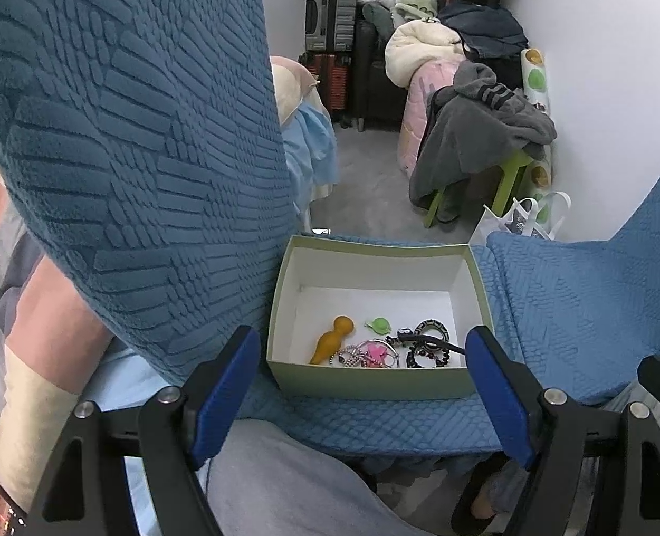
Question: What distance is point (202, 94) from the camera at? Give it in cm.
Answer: 21.7 cm

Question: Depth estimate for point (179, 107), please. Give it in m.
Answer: 0.184 m

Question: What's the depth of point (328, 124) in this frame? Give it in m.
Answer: 0.749 m

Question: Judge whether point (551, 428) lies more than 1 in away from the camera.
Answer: Yes

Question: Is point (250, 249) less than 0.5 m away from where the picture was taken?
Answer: Yes

